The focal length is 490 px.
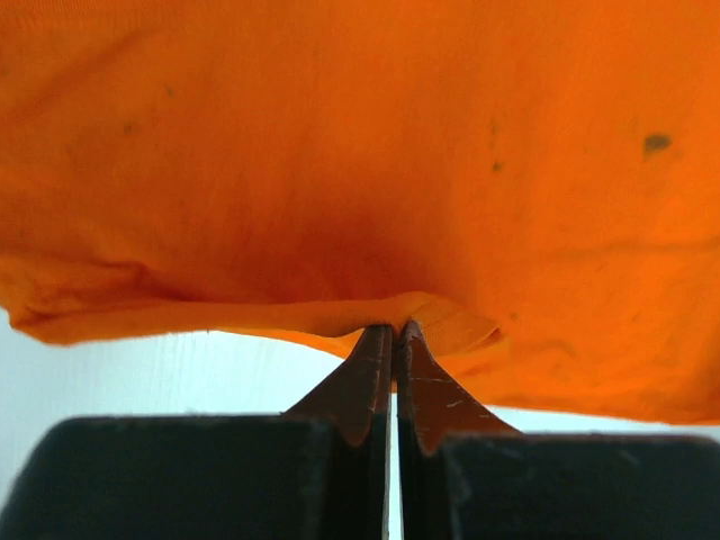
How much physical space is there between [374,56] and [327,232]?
0.085 m

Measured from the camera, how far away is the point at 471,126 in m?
0.243

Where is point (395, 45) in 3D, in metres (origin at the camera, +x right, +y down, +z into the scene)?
(0.017, -0.103, 0.222)

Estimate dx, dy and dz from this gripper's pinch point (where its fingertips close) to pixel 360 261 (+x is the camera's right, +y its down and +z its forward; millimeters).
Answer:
(-10, -24, 105)

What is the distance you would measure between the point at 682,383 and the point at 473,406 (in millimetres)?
360

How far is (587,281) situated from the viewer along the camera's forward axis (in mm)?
297

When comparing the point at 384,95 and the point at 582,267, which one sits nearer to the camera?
the point at 384,95

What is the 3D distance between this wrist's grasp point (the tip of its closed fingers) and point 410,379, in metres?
0.053

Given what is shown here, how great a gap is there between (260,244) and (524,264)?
0.498 ft

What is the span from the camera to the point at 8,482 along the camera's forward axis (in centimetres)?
23.8

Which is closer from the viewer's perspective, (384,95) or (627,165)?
(384,95)

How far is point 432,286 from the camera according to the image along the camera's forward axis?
26.9cm

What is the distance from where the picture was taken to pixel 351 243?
9.82 inches

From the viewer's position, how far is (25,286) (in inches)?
8.15

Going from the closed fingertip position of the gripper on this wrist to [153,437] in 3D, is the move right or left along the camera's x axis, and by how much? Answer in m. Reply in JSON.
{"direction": "left", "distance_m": 0.024}

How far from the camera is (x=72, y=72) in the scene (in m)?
0.191

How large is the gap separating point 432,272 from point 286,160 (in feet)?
0.324

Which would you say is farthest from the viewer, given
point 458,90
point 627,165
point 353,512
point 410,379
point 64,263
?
point 627,165

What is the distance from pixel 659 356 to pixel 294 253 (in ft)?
0.901

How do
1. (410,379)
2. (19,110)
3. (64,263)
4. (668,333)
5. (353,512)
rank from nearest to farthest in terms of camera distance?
1. (353,512)
2. (410,379)
3. (19,110)
4. (64,263)
5. (668,333)

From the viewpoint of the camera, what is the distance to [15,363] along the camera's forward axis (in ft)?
0.730

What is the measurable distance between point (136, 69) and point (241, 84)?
0.131ft

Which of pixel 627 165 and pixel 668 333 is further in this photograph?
pixel 668 333

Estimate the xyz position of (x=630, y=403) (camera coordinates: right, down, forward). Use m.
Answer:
(0.199, 0.098, 0.342)

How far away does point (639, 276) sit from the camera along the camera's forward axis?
0.306 meters

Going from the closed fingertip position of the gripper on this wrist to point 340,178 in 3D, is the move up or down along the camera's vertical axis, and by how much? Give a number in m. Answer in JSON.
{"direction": "up", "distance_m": 0.064}

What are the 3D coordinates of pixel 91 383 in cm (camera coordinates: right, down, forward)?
(-12.5, 5.3, 23.4)
